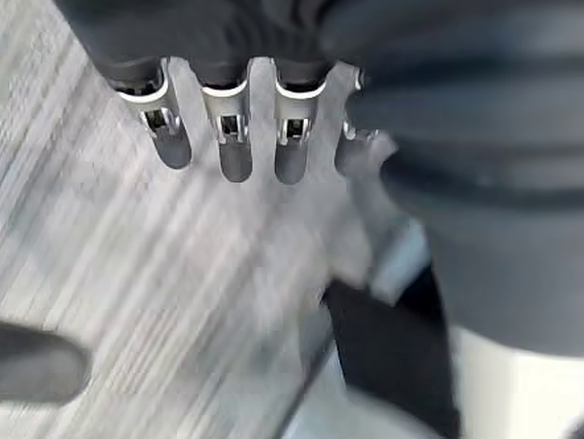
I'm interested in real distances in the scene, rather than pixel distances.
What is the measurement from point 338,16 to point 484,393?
88 millimetres

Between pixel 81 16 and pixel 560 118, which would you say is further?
pixel 81 16

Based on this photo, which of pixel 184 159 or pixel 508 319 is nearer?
pixel 508 319

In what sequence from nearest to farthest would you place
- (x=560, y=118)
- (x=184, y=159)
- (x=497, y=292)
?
(x=560, y=118), (x=497, y=292), (x=184, y=159)

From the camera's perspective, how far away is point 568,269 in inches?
2.62

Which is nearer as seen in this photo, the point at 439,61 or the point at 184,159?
the point at 439,61

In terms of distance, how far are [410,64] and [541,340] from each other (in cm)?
5.5

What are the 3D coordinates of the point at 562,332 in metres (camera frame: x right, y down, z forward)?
(0.047, 0.020, 0.075)

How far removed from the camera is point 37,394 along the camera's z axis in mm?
236

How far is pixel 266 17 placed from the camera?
0.081 metres

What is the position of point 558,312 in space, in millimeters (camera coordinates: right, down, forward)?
(45, 16, 73)

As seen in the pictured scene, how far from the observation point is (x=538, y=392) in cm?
8.6

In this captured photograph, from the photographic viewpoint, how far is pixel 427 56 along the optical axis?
0.208 feet

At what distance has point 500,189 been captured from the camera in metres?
0.066

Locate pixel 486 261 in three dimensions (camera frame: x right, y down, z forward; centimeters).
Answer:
(3.4, 0.7, 7.4)

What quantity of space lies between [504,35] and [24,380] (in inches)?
10.59

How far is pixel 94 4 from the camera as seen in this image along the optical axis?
79 mm

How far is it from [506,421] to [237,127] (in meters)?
0.115

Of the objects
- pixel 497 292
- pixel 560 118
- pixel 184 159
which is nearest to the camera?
pixel 560 118

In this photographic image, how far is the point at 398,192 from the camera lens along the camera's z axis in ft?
0.262

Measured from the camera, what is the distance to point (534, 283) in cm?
7.1
